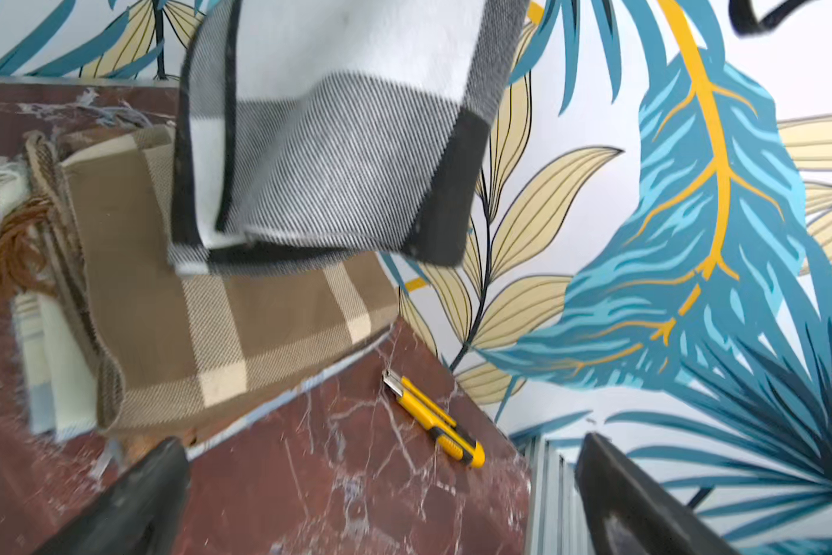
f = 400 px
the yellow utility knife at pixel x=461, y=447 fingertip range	42.8 cm
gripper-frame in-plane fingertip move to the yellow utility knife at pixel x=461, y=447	right 9.6 cm, down 33.9 cm
